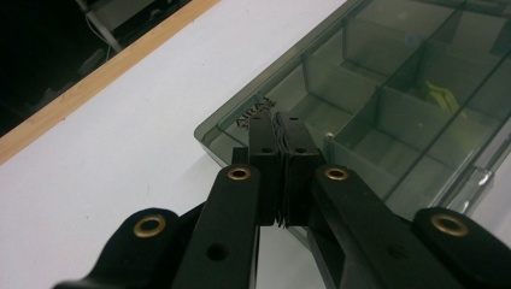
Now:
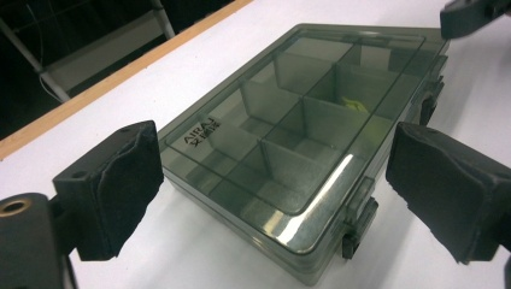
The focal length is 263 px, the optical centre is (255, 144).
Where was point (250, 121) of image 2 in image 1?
[308, 98]
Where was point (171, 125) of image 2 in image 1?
[226, 107]
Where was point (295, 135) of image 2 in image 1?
[364, 127]
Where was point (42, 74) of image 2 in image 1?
[88, 13]
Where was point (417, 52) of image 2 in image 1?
out of view
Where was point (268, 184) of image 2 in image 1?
hidden
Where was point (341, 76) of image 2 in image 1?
[430, 56]
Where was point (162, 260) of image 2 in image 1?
hidden
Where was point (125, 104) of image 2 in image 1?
[173, 65]
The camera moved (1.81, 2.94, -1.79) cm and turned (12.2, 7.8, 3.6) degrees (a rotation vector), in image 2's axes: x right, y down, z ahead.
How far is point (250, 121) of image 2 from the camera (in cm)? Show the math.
In image 1: (308, 98)
Lens distortion: small
Without the rotation = (308, 98) rotated by (-12.2, -7.8, -3.6) degrees = (270, 153)
Shift in y = 153 − 121 = 32 px
Pixels from centre = 153 − 144 = 9 px
Depth = (focal length × move down − pixels from centre × move ahead) / shift = (263 × 2.94 − 9 × (-1.79)) / 32 = (773.22 − (-16.11)) / 32 = 789.33 / 32 = 24.7 cm
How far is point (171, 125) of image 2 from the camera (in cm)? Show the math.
In image 1: (226, 107)
Lens distortion: small
Without the rotation = (226, 107) rotated by (-12.2, -7.8, -3.6) degrees = (189, 166)
Shift in y = 166 − 125 = 41 px
Pixels from centre = 166 − 144 = 22 px
Depth = (focal length × move down − pixels from centre × move ahead) / shift = (263 × 2.94 − 22 × (-1.79)) / 41 = (773.22 − (-39.38)) / 41 = 812.6 / 41 = 19.8 cm
